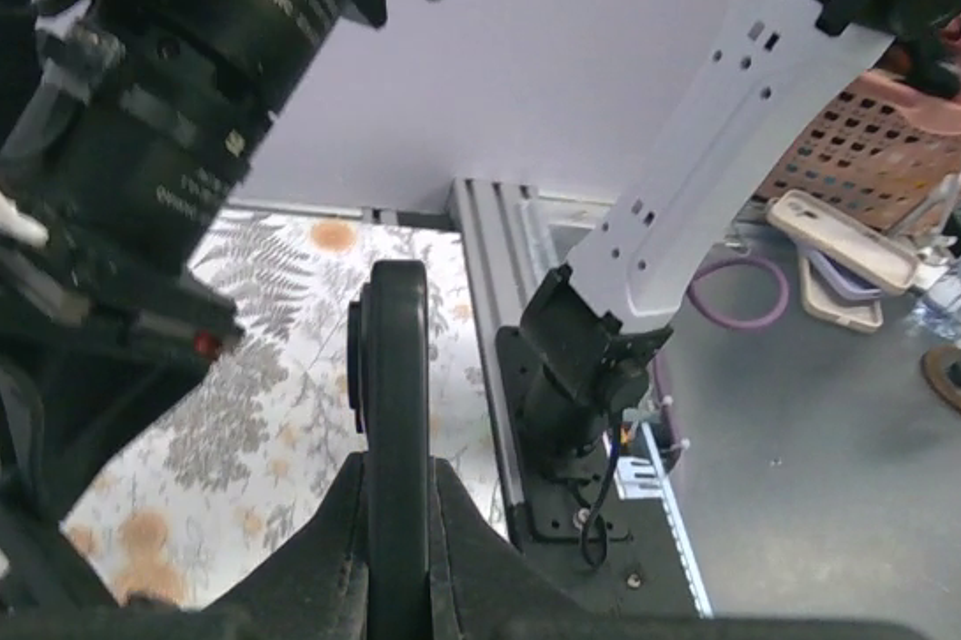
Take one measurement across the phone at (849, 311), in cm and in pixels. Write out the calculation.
True span ≈ 8.5 cm
Edges: (801, 280), (877, 329)
Apparent span = √((877 − 801)² + (329 − 280)²) = 90 px
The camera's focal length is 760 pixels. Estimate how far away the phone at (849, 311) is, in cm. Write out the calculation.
Depth = focal length × true span / apparent span = 760 × 8.5 / 90 = 71.8 cm
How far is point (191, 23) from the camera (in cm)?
18.8
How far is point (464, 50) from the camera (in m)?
0.692
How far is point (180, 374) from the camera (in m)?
0.247
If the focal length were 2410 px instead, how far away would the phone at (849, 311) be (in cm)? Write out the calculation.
Depth = focal length × true span / apparent span = 2410 × 8.5 / 90 = 227.6 cm
